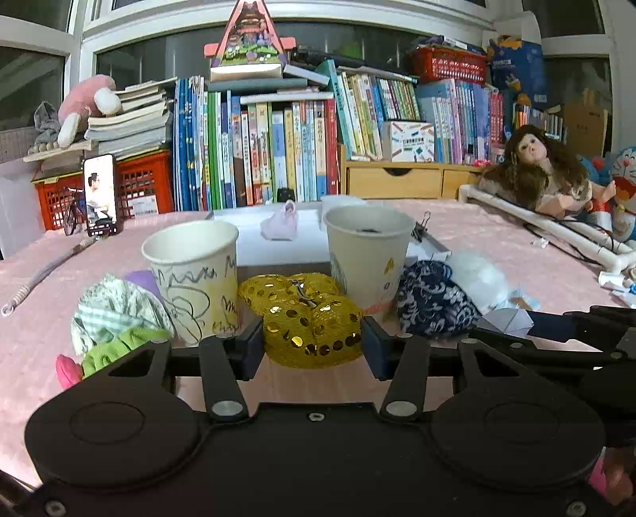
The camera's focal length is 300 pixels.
Query: I'd like the distance from the camera to the white box seen at [278, 246]. [cm] Answer in JSON.
Result: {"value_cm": 40.6}
Query: What's the camera's distance to the checked cloth, in cm? Answer in JSON.
Result: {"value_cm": 17.2}
Query: Could you tell me how far apart the spot at [493, 151] and the spot at [204, 323] really are, in cm? Answer in JSON.
Result: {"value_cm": 81.5}
Query: Is the gold sequined bow more distant from the camera than 8.5 centimetres? Answer in JSON.
Result: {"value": true}
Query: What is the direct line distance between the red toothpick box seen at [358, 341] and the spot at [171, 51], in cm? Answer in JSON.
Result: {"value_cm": null}
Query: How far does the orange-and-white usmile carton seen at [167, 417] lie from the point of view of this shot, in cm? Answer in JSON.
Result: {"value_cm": null}
